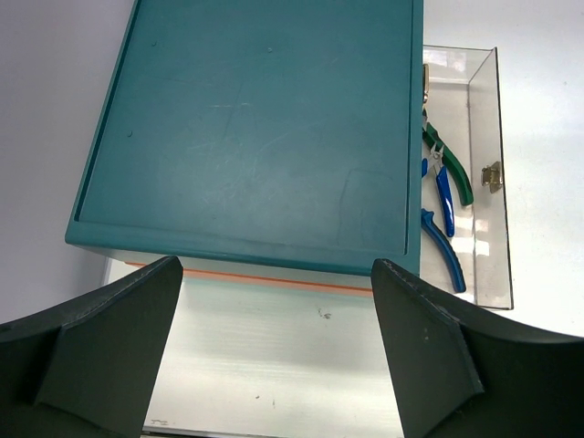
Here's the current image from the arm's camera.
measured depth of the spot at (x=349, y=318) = 43 cm
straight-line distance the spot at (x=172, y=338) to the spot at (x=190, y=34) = 34 cm
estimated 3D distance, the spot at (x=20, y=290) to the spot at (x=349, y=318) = 37 cm
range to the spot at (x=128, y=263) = 30 cm
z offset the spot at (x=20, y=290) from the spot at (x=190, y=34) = 11 cm
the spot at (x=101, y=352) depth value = 9 cm
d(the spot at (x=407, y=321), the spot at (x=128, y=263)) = 26 cm
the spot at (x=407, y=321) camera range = 11 cm
